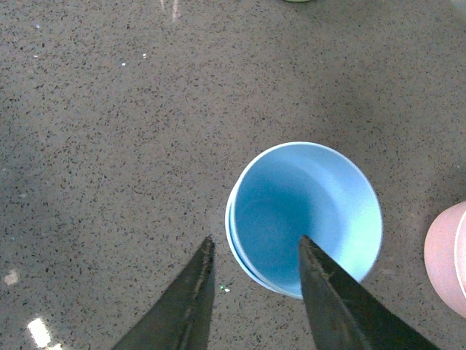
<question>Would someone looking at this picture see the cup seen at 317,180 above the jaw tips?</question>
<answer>yes</answer>
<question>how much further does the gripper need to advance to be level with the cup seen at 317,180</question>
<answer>roughly 0.076 m</answer>
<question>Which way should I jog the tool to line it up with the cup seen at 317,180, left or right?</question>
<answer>right</answer>
